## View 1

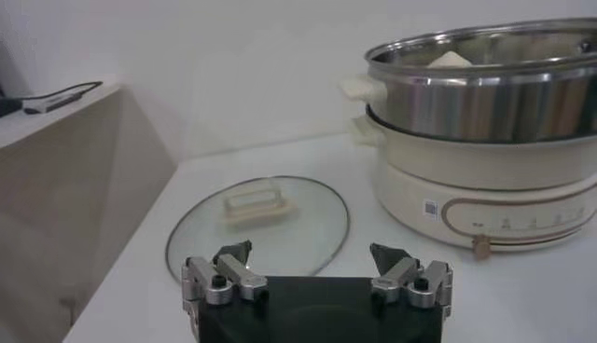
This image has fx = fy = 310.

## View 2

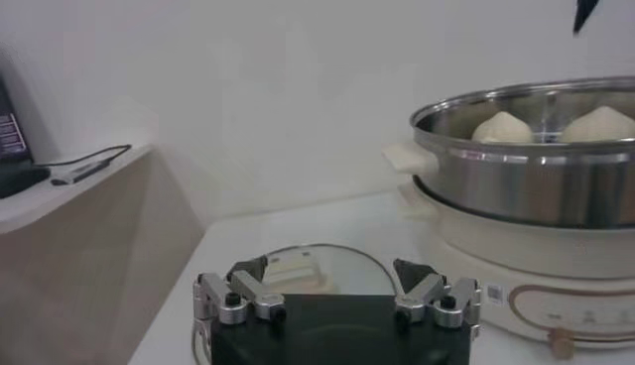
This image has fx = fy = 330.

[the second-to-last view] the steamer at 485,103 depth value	10.9 inches.
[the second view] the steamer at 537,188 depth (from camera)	10.6 inches.
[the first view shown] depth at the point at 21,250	33.9 inches.
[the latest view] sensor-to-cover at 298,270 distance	17.2 inches.
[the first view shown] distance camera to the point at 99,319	14.4 inches.
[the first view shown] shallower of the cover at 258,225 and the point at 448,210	The point at 448,210.
